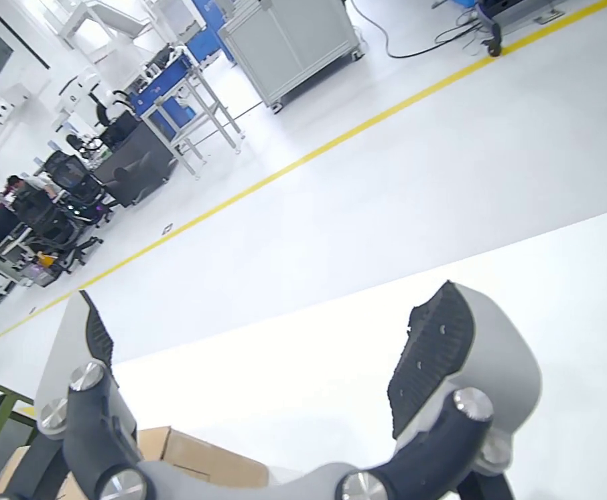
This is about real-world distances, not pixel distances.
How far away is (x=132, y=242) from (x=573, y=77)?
3600 millimetres

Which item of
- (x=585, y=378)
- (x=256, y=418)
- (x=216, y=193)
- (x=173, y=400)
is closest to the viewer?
(x=585, y=378)

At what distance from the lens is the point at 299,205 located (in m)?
1.909

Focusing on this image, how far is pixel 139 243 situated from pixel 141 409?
2.994 metres

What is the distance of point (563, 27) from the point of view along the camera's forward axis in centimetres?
169.3

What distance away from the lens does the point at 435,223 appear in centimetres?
130.0

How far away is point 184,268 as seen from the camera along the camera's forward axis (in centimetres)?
219.4

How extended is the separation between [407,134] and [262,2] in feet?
6.090

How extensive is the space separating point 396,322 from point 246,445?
9.70 inches

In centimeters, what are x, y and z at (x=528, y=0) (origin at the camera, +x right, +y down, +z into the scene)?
(124.8, -138.3, 190.3)

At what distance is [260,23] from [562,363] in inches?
126.40

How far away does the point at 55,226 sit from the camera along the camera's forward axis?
3843 mm

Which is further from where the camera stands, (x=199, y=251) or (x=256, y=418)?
(x=199, y=251)

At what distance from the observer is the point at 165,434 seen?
247 mm

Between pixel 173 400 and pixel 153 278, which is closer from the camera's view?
pixel 173 400

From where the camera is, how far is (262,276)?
164.1 cm

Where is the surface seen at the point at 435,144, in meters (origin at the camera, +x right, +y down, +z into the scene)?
(0.600, -0.489, 1.617)

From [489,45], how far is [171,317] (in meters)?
2.315

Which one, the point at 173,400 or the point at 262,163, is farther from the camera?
the point at 262,163

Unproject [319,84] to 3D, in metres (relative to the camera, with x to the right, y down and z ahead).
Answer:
(0.116, -1.546, 3.146)

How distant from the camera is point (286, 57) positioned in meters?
2.911

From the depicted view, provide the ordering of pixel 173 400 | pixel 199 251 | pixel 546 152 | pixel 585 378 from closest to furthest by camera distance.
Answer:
pixel 585 378 → pixel 173 400 → pixel 546 152 → pixel 199 251

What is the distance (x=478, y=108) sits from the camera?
5.347 ft
